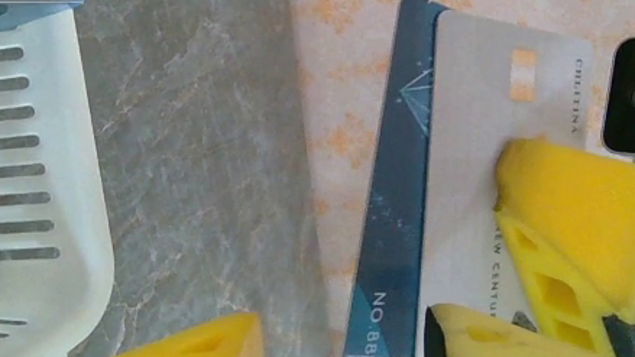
[INFO] gripper-frame vertical shift to the credit cards @ x=467, y=125: Up 0.02 meters
[INFO] TCP to the credit cards @ x=467, y=125 along tool axis: 0.03 meters
[INFO] the credit cards @ x=467, y=125 lateral offset from jaws: Right 0.02 meters
